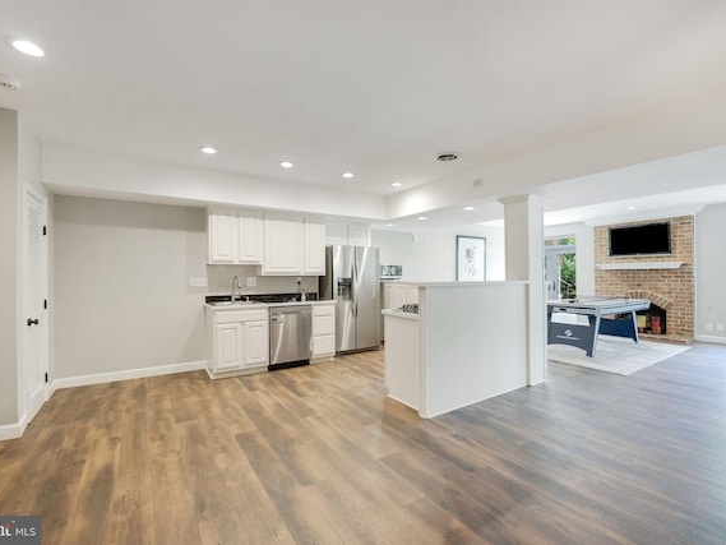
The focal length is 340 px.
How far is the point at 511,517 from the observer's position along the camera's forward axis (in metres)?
1.82

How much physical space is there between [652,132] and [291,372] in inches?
177

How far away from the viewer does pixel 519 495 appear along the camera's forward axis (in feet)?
6.55

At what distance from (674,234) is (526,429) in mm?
6363

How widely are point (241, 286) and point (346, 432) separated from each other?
9.58ft

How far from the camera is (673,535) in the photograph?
168 centimetres

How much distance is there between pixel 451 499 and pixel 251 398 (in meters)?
2.31

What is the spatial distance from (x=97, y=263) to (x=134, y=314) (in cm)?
73

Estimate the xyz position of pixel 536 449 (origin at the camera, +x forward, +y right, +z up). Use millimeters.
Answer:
(2517, 1273, -1303)

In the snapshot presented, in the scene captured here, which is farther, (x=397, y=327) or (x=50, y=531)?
(x=397, y=327)

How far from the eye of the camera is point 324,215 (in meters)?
5.18

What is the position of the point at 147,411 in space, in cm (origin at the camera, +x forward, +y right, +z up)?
(323, -205, -132)

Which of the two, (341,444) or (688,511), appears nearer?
(688,511)

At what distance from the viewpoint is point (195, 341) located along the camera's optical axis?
463cm

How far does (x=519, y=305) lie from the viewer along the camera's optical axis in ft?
12.9

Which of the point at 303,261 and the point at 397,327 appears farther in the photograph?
the point at 303,261

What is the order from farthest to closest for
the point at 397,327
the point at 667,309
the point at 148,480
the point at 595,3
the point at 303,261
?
the point at 667,309, the point at 303,261, the point at 397,327, the point at 148,480, the point at 595,3

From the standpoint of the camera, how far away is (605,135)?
3.01 meters

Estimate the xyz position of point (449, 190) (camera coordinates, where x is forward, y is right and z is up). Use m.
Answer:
(4.53, 1.15, 1.08)

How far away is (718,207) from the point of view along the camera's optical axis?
6189 mm

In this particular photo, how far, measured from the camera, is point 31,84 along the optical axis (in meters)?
2.36

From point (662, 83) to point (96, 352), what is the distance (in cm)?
593

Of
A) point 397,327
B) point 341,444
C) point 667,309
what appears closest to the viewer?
point 341,444
